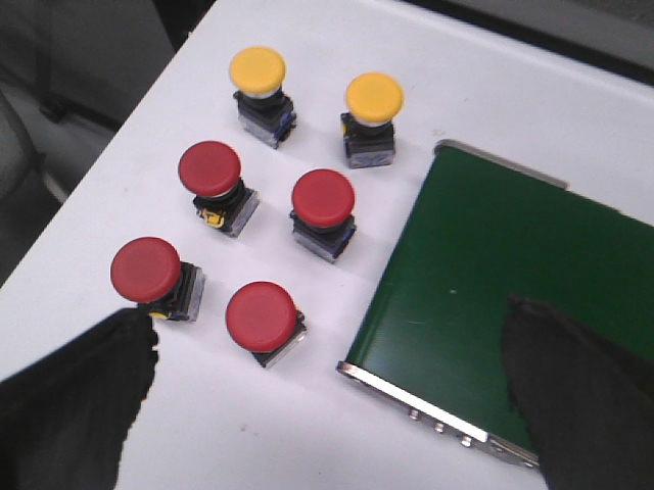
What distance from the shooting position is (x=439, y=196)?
0.305 metres

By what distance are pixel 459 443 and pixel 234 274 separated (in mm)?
185

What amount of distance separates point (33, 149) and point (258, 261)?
59.3 centimetres

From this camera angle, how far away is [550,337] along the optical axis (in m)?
0.087

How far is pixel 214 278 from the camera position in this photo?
0.355 meters

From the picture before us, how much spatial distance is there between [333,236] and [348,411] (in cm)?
11.3

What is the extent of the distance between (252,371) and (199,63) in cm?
25.8

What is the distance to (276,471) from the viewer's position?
30.9cm

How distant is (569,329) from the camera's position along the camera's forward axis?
3.27 inches

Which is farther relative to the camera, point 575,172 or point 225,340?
point 575,172

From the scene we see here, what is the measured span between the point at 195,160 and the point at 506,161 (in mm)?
192

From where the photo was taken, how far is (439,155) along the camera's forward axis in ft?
1.043

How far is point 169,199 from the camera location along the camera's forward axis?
378 mm

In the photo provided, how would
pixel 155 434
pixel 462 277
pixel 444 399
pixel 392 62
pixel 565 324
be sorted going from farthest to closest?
1. pixel 392 62
2. pixel 155 434
3. pixel 462 277
4. pixel 444 399
5. pixel 565 324

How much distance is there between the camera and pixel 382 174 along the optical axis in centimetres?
38.5

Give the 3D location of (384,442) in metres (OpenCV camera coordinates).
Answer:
(0.036, 0.138, 0.316)

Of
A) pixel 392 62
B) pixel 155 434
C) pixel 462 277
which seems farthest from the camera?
pixel 392 62

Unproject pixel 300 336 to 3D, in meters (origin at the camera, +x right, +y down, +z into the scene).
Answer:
(-0.017, 0.074, 0.325)

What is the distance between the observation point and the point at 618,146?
1.292 ft

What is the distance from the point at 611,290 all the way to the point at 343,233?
0.159 m

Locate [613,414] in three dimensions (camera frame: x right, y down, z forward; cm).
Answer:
(4.0, 2.7, 7.1)

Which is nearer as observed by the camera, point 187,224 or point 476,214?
point 476,214

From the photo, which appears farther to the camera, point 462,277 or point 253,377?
point 253,377
